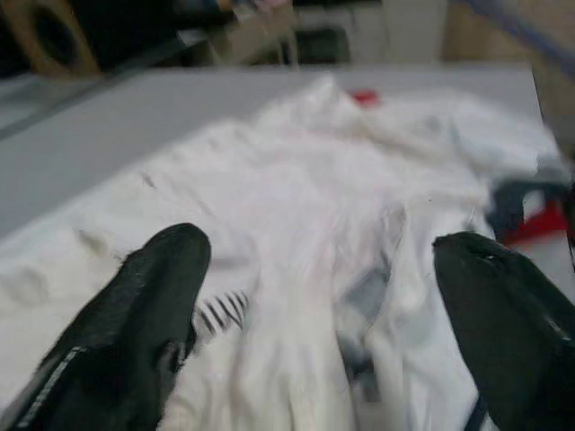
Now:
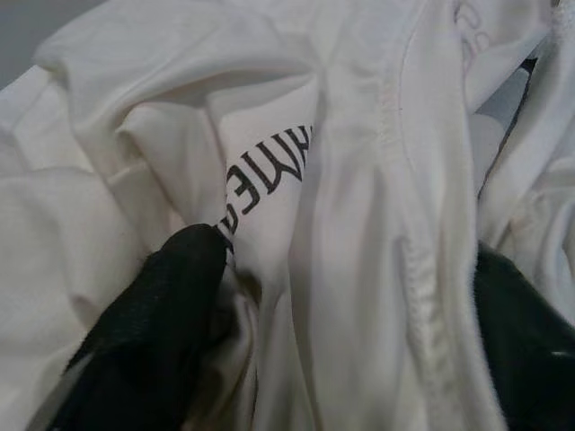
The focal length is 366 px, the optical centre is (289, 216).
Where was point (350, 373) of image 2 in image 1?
out of view
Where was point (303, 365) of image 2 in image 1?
out of view
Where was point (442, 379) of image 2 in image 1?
out of view
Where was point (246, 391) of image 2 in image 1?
out of view
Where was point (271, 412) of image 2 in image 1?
out of view
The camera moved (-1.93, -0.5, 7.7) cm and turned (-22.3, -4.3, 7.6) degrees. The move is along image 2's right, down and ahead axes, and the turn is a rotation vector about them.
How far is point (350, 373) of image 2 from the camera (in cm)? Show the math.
Match in image 1: out of view, so can't triangulate
Estimated depth ≈ 8.0 cm
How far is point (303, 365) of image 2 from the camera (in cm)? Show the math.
Match in image 1: out of view, so can't triangulate
Estimated depth ≈ 8.4 cm
